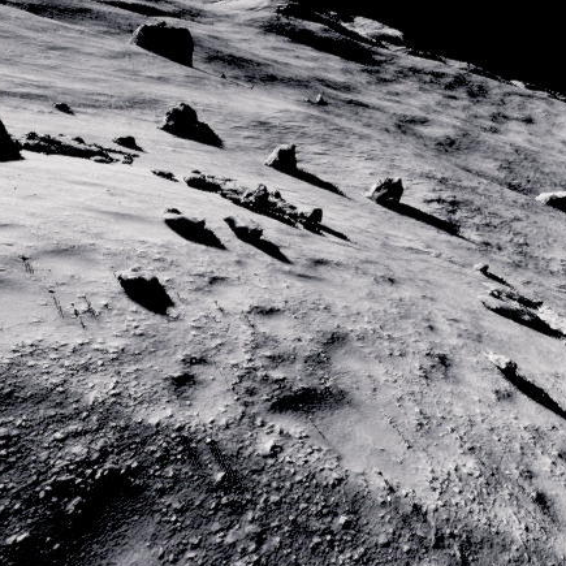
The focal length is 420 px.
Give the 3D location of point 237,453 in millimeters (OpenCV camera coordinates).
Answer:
(-398, 1481, 3637)

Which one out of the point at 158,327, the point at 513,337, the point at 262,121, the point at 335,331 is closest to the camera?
the point at 158,327

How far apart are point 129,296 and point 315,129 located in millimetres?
53075

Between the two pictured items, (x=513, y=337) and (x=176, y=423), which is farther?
(x=513, y=337)

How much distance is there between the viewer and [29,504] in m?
2.83

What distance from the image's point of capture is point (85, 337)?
4225mm

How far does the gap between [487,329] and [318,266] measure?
165 inches

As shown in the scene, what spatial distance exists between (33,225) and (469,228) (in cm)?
3324

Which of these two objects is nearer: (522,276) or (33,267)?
(33,267)

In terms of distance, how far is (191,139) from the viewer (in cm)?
3623

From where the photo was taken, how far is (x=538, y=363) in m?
8.74

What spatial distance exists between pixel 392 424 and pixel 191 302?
3024 millimetres

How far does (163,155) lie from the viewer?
26.5 meters

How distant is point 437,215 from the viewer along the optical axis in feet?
113

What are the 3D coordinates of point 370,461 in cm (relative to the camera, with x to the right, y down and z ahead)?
(86, 176, 415)

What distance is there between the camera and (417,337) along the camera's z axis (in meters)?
7.74

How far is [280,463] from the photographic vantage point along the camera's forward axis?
12.2ft

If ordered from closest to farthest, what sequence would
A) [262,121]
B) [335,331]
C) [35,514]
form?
[35,514]
[335,331]
[262,121]

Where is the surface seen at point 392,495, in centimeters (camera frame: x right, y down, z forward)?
(100, 195, 386)

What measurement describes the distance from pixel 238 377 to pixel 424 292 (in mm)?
7999

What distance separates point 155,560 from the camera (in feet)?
9.33

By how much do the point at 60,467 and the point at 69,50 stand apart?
2980 inches

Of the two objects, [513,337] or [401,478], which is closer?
[401,478]
